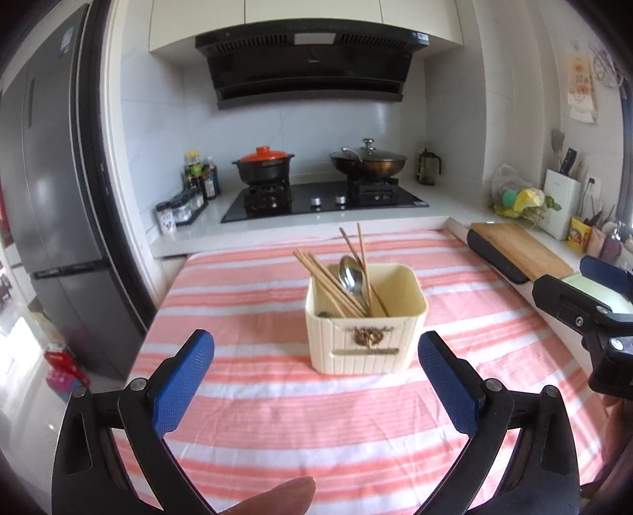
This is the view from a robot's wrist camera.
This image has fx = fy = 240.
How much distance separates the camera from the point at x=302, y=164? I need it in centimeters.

117.6

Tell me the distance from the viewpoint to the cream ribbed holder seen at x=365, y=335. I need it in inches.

11.7

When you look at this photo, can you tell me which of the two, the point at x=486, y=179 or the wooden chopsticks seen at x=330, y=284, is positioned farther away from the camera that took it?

point at x=486, y=179

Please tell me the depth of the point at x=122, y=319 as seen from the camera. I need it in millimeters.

752

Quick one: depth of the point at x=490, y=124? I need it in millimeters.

664

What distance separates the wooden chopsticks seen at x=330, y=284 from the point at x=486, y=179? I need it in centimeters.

86.8

